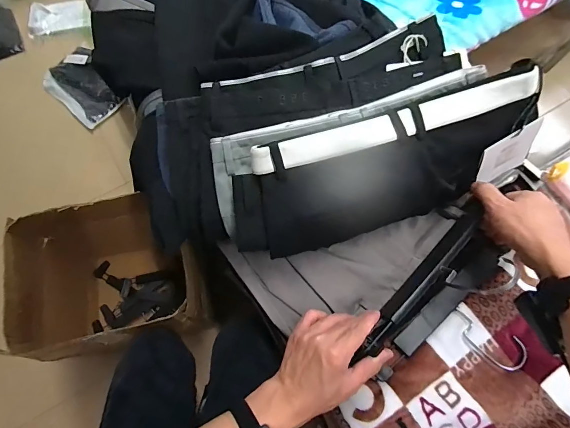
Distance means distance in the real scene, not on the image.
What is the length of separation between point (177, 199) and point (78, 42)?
144.2 cm

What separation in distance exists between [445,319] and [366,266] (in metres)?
0.13

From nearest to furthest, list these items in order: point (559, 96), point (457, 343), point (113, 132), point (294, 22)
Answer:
point (457, 343) < point (294, 22) < point (113, 132) < point (559, 96)

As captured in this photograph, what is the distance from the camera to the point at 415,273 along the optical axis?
456mm

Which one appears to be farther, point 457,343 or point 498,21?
point 498,21

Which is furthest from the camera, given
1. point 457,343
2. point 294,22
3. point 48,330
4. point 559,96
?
point 559,96

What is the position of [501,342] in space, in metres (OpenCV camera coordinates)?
(0.301, 0.180, 0.476)

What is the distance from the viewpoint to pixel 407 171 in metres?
0.44

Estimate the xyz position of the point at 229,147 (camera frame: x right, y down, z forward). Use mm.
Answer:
(-73, -86, 415)

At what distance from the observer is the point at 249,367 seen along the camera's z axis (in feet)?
1.67

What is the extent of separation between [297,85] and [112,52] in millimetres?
474

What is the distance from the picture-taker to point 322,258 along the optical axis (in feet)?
1.63

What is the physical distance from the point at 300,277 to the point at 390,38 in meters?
0.37

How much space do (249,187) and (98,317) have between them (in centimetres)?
93.4

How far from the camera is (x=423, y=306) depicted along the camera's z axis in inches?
19.07

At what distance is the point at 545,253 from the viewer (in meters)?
0.37

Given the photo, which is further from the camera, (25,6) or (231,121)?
(25,6)

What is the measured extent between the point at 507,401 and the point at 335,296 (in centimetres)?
24.4

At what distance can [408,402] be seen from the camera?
0.44 metres

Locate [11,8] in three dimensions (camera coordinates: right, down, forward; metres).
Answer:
(-1.397, -1.047, 1.565)

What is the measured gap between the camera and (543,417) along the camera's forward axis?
0.43 m

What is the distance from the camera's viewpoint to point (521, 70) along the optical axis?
16.18 inches

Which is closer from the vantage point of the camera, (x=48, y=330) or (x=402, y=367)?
(x=402, y=367)
